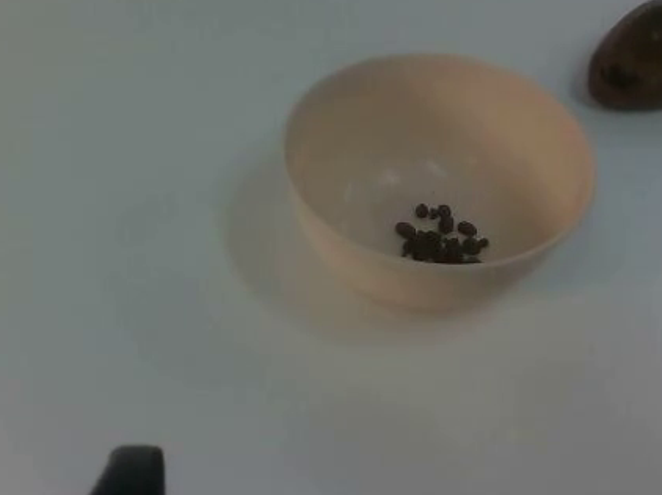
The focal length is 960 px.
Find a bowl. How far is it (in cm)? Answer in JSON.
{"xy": [394, 133], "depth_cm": 52.3}
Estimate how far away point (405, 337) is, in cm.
47.1
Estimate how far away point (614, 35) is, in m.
0.578
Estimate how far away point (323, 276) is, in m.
0.497
